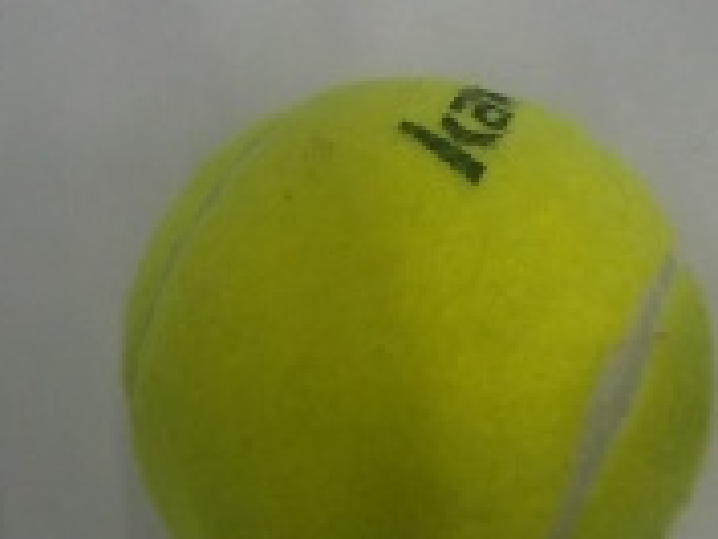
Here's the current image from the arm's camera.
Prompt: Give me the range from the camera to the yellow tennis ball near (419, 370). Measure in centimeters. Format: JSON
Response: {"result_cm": 7.5}

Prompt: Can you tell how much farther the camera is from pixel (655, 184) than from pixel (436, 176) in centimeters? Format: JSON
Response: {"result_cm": 6.1}

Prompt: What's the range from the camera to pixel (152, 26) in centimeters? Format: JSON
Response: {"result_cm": 14.0}

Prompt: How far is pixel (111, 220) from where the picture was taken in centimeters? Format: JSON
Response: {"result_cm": 13.8}

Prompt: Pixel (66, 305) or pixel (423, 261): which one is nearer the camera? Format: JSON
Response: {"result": "pixel (423, 261)"}

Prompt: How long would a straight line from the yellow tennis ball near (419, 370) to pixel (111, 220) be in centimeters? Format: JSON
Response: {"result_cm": 7.8}

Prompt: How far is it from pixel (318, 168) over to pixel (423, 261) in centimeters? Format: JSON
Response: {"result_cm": 1.4}

